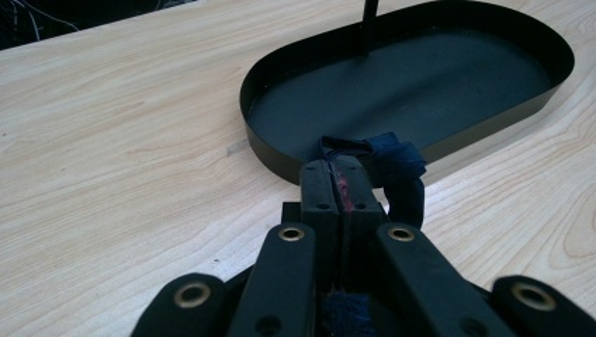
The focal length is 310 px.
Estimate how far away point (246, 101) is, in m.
0.251
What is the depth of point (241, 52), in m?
0.328
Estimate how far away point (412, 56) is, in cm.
30.9
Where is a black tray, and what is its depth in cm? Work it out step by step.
Position in the image: (435, 73)
Endpoints: (247, 121), (571, 51)
Apparent size = √((571 − 247)² + (121 − 51)²) = 331 px
Real size ≈ 28.5 cm
Depth = focal length × real size / apparent size = 310 × 28.5 / 331 = 26.7 cm
